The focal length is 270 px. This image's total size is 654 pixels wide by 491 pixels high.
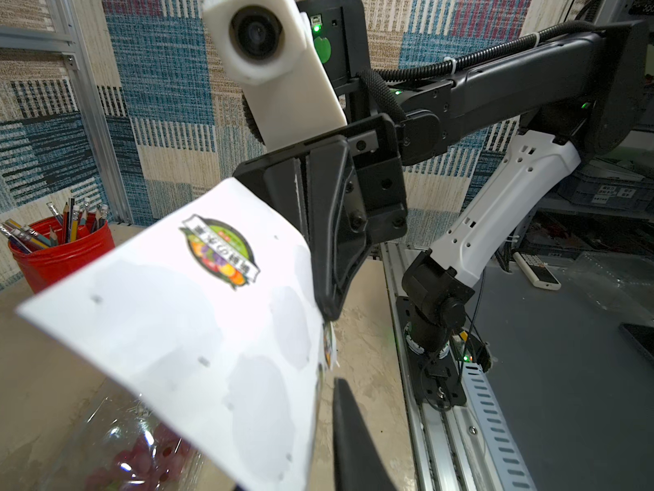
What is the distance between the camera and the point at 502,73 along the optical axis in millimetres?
259

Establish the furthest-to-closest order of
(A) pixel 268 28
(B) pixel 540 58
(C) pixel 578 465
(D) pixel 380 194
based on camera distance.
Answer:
(C) pixel 578 465 > (B) pixel 540 58 > (D) pixel 380 194 > (A) pixel 268 28

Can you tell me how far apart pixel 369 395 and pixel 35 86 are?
2.695ft

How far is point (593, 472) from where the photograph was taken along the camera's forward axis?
341 millimetres

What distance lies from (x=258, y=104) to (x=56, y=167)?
0.721m

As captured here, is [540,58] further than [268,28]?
Yes

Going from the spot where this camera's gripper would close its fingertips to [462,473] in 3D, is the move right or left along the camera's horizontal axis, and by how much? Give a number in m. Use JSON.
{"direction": "right", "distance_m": 0.157}

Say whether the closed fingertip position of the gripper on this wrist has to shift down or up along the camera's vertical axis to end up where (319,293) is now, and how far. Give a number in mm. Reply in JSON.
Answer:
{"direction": "up", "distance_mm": 33}

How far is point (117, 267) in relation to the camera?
0.047 meters

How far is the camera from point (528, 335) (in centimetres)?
51.2

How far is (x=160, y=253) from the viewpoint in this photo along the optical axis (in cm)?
5.4

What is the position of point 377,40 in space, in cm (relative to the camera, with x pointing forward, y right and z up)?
(52.7, 9.7, 37.4)

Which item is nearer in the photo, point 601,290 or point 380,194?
point 380,194

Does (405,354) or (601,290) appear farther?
(601,290)

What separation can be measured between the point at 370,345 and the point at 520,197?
11.52 inches

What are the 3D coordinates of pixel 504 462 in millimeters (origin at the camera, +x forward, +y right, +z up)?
(339, 210, -240)

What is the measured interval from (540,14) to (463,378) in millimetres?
603

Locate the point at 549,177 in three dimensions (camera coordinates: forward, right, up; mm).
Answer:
(335, 266, 77)

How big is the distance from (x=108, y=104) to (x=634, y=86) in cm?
91.9

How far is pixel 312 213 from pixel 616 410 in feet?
1.833

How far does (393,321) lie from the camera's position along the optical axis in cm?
51.8

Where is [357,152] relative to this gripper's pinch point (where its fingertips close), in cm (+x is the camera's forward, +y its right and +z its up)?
(5.3, 1.9, 9.6)

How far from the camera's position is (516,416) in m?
0.387

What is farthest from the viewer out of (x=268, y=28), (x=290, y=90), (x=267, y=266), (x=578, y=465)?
(x=578, y=465)

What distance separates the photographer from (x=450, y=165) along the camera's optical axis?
2.096ft

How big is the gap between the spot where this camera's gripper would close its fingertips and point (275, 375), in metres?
0.041

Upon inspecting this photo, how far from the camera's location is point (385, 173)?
0.538 ft
